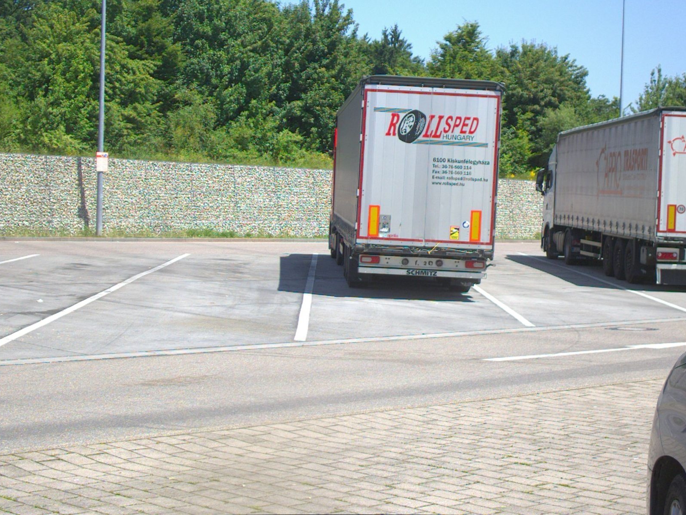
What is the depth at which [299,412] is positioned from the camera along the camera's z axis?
11.5m

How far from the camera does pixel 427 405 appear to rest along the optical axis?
1209cm

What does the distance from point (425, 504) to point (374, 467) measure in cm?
92

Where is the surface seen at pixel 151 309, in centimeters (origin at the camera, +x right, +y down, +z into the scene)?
(-294, 79, 2249)

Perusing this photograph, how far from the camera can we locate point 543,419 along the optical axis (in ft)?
34.3

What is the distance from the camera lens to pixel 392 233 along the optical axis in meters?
26.6

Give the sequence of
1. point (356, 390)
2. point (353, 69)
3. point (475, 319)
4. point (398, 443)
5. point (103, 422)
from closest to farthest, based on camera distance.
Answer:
point (398, 443), point (103, 422), point (356, 390), point (475, 319), point (353, 69)

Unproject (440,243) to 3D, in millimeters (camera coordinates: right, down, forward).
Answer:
(1775, -256, 26686)

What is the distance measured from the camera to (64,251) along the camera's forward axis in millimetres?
38003

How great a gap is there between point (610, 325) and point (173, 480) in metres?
16.3

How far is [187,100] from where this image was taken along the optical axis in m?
56.0

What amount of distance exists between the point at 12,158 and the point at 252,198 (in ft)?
32.7

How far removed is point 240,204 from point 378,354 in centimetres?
3607

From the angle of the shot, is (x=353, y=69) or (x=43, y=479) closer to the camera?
(x=43, y=479)

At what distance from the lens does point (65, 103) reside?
169 ft

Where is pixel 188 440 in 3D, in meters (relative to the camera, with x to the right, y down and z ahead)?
(-0.96, 1.12, 9.06)

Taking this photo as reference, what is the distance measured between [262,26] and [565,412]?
163 ft

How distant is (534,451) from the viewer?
9.15 m

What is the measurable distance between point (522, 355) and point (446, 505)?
1004 centimetres

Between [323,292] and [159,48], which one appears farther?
[159,48]

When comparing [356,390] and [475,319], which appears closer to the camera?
[356,390]

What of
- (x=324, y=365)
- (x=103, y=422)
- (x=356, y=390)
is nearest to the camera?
(x=103, y=422)

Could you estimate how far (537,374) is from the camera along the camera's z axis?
14844 mm
